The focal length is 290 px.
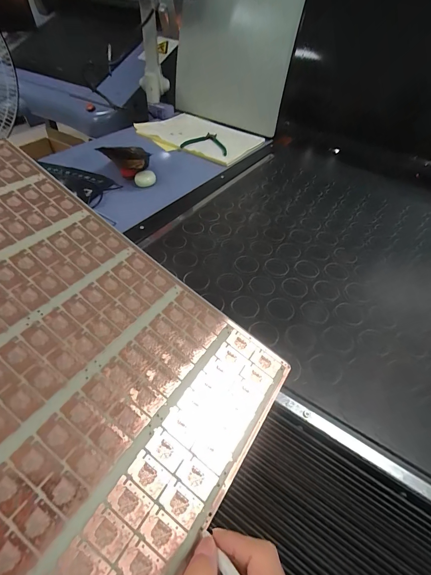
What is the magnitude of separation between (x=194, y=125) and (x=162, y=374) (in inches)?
32.40

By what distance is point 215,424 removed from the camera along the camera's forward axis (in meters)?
0.300

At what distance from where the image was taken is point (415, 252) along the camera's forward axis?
55.6 centimetres

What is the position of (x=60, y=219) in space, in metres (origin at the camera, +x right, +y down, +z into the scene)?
(-0.205, -0.089, 0.381)

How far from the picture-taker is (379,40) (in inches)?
32.21

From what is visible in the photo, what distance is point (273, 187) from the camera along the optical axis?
2.273 feet

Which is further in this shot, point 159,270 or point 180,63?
point 180,63

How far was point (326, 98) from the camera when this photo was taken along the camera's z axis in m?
0.894

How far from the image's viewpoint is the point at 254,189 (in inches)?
26.76

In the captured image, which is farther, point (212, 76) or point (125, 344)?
point (212, 76)

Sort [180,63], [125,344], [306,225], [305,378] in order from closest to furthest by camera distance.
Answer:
[125,344] → [305,378] → [306,225] → [180,63]

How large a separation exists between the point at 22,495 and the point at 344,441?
302 mm

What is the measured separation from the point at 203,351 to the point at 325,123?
937 mm

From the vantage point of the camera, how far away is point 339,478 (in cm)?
28.6

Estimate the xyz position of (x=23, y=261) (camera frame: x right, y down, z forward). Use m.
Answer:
(-0.223, -0.030, 0.335)

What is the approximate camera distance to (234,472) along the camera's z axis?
279mm

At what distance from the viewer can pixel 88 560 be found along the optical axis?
220 mm

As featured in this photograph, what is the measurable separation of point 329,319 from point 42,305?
1.233 feet

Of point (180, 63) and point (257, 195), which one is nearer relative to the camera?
point (257, 195)

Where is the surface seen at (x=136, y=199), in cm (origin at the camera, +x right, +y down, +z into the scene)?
(-16.9, -18.7, 61.6)

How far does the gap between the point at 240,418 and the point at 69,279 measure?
252mm

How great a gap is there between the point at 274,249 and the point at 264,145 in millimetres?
502

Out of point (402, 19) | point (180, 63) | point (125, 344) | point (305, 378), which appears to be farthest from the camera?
point (180, 63)
